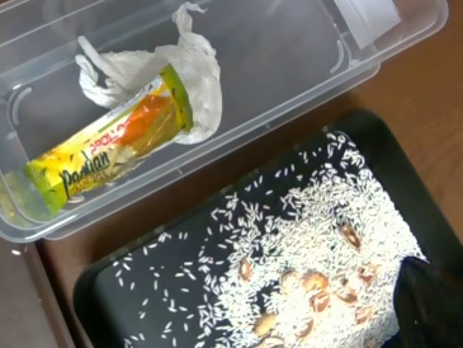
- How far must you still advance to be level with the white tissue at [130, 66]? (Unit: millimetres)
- approx. 242 millimetres
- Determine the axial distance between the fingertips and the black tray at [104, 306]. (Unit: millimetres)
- approx. 163 millimetres
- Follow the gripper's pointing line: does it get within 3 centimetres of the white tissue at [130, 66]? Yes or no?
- no
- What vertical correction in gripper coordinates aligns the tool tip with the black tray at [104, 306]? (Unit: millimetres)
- 172 millimetres down
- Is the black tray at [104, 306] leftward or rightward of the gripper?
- left
